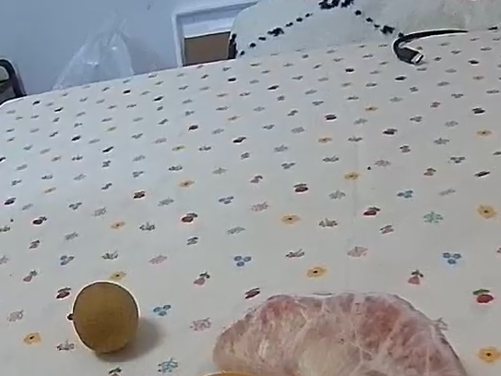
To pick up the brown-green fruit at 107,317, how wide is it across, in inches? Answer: Best guess: 1.0 inches.
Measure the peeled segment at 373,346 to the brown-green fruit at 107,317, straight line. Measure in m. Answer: About 0.099 metres.
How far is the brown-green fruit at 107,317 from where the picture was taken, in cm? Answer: That's 25.0 centimetres.
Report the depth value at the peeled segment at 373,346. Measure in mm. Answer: The depth is 208 millimetres.
